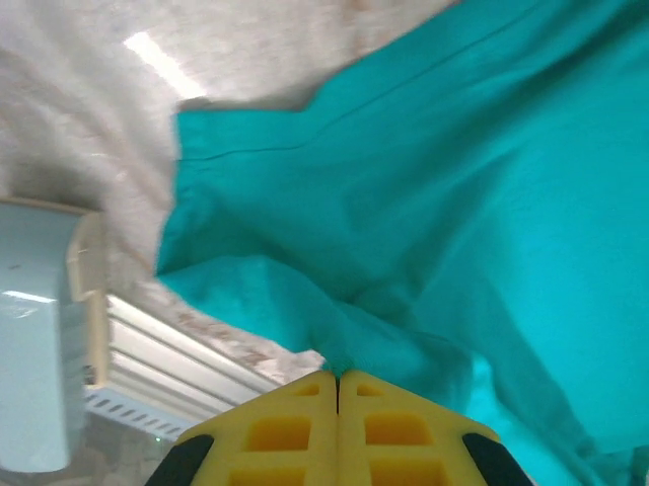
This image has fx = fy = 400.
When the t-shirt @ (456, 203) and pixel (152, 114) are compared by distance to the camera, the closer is pixel (152, 114).
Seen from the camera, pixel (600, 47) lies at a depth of 14.6 cm.
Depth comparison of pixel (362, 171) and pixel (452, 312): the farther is pixel (452, 312).
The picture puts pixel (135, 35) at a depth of 13.8 cm.
